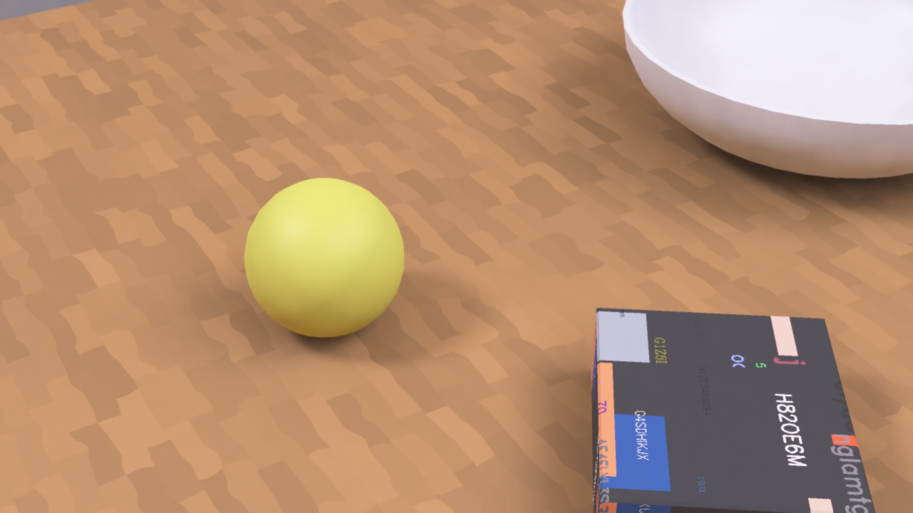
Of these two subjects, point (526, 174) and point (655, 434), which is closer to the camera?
point (655, 434)

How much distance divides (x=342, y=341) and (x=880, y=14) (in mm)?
343

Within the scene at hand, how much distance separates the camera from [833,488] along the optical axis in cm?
36.7

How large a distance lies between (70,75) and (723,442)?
0.41m

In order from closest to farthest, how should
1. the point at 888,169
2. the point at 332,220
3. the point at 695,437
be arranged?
the point at 695,437, the point at 332,220, the point at 888,169

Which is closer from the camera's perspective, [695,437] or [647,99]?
[695,437]

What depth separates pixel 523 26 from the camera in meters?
0.70

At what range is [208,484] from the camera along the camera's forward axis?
1.339 feet

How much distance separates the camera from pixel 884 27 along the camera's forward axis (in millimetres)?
643

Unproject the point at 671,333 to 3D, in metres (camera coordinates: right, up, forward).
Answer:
(0.071, -0.025, 0.427)

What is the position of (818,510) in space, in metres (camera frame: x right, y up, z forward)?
(0.101, -0.071, 0.360)

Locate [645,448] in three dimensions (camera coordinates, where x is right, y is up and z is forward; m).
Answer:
(0.055, -0.056, 0.381)

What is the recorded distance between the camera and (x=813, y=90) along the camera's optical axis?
627mm

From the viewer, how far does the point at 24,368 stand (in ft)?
1.49

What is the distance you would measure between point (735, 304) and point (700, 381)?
8.9cm

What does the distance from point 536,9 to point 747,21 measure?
0.12 metres

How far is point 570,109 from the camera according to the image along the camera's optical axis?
2.030ft

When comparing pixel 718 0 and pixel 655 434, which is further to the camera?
pixel 718 0

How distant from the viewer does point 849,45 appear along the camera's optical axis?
0.65 metres

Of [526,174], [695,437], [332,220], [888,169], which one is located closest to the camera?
[695,437]

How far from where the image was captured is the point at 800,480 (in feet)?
1.21

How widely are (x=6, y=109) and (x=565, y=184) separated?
270 millimetres

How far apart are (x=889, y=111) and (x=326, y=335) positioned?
30.8cm
